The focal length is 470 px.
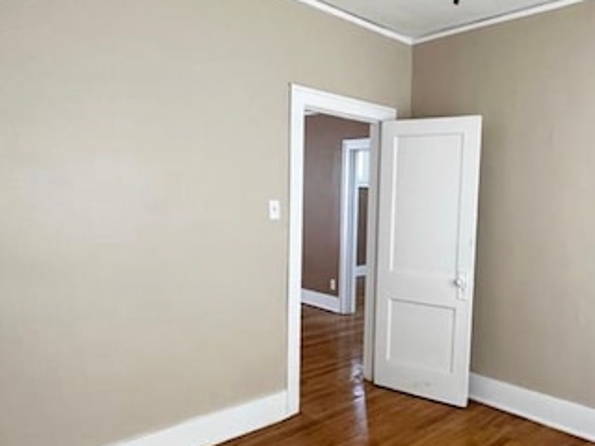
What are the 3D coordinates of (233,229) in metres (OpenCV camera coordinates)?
(-0.33, 0.04, 2.81)

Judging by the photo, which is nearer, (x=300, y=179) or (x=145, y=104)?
(x=145, y=104)

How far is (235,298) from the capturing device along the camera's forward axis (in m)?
2.85

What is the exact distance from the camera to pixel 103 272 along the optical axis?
2412 mm

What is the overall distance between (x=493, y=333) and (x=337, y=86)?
6.62 ft

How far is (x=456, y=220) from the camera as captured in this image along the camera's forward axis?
3032 millimetres

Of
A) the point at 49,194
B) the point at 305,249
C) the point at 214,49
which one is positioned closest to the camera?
the point at 49,194

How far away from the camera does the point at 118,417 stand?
2478 mm

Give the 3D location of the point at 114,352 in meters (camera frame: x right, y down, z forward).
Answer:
(-0.85, 0.63, 2.46)

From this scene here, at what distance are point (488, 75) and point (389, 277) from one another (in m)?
1.61

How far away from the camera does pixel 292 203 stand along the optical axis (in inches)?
118

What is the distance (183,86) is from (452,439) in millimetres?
2500

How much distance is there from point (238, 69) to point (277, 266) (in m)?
1.19

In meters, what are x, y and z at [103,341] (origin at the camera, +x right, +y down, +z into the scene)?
(-0.89, 0.57, 2.43)

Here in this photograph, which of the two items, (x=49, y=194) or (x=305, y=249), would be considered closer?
(x=49, y=194)

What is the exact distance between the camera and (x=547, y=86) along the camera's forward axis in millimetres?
2740

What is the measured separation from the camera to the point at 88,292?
93.7 inches

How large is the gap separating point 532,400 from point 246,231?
84.3 inches

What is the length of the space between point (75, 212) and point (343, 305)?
12.7 feet

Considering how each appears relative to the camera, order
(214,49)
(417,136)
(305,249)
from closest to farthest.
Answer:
(214,49)
(417,136)
(305,249)

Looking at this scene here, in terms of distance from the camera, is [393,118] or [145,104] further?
[393,118]

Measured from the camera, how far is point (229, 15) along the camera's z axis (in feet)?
8.92

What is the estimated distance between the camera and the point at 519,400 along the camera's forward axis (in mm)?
2894
